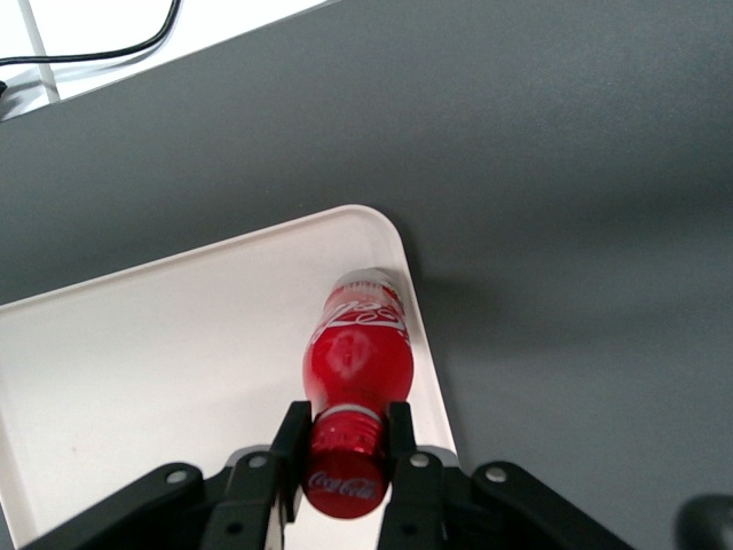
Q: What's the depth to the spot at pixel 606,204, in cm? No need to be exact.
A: Maybe 28 centimetres.
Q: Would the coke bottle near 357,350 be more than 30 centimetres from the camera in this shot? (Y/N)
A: N
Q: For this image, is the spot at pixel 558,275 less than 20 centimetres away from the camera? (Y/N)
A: N
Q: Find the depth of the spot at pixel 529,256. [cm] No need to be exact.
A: Roughly 29 centimetres.
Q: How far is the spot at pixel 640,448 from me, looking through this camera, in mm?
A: Looks like 294 millimetres.
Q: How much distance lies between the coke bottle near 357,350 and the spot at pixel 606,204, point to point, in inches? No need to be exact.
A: Estimated: 8 inches.
